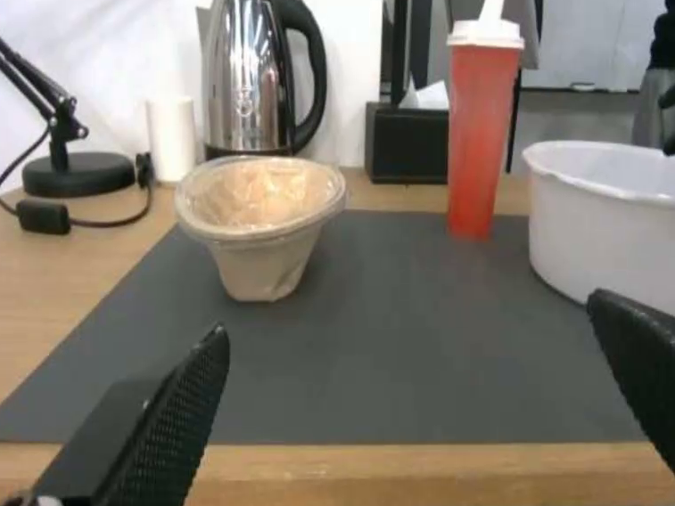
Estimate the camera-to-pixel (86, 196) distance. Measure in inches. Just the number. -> 26.0
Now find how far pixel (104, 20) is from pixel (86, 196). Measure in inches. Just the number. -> 12.2
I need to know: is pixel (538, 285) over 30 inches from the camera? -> No
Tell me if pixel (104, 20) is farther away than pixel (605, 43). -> No
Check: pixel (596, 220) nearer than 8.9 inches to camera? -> No
